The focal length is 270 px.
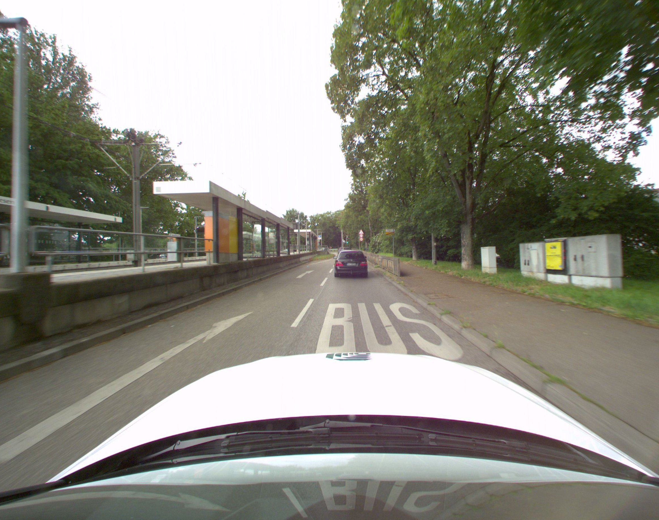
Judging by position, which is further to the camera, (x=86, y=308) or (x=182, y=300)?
(x=182, y=300)

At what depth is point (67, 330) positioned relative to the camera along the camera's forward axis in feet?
15.8

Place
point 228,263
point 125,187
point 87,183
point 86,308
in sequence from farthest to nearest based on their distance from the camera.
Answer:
point 125,187 > point 87,183 > point 228,263 > point 86,308

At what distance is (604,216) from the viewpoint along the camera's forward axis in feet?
37.1

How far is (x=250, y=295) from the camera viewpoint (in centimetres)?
932

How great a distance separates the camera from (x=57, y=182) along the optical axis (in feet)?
79.2

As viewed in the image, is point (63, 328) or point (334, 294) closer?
point (63, 328)

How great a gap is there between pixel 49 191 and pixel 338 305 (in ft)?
92.9

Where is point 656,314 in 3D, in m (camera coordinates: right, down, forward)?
(5.38, 0.89, 4.22)

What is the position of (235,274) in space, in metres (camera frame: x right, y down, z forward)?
(-3.90, 0.59, 11.76)

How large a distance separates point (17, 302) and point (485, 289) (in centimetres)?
993

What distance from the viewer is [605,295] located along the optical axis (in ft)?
17.4

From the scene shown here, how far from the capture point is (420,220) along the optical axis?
14.2 m

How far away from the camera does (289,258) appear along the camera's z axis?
72.9 feet

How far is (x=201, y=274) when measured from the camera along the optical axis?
8.79m

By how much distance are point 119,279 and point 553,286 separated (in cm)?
1022

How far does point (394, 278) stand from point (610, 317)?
25.8ft

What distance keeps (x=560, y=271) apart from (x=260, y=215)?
43.3 feet

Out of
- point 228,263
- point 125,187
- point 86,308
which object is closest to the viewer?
point 86,308

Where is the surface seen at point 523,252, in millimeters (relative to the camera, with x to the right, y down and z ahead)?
(7179, -278, 9695)

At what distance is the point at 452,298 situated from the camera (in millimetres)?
7217

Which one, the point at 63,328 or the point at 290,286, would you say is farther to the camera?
the point at 290,286

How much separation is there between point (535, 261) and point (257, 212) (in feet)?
41.0
